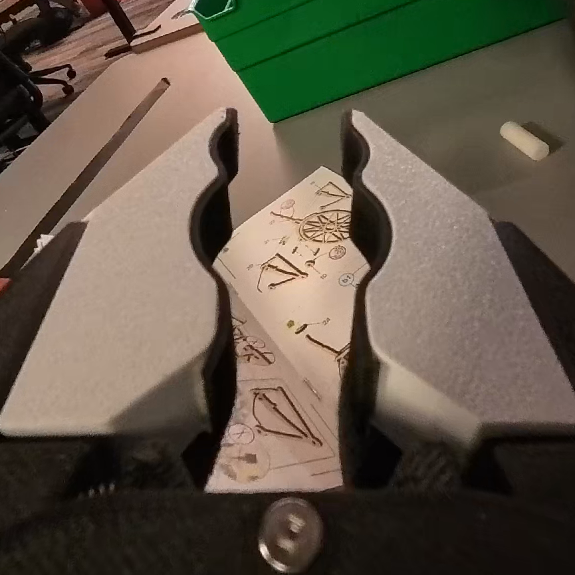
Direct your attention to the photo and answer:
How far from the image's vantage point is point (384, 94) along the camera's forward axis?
0.34m

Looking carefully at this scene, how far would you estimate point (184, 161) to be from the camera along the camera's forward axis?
0.351ft

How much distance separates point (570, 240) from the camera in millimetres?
212

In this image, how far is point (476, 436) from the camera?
6.8cm

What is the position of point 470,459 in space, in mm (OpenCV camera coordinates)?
(22, 19, 69)

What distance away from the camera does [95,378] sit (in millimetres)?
73

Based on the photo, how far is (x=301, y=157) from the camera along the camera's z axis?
336 mm

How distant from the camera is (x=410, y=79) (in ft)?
1.12

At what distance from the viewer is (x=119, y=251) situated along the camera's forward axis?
0.09 m

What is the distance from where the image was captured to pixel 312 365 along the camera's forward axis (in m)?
0.23
